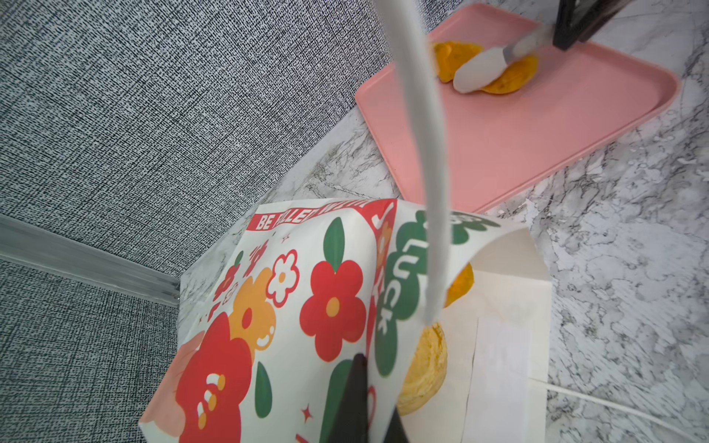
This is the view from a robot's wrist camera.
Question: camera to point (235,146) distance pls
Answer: 0.487 m

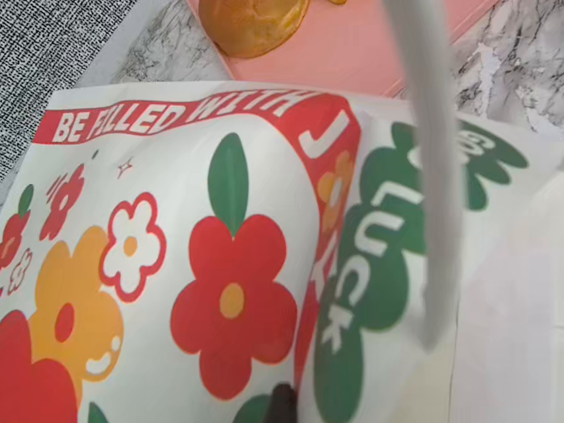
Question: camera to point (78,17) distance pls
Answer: 0.499 m

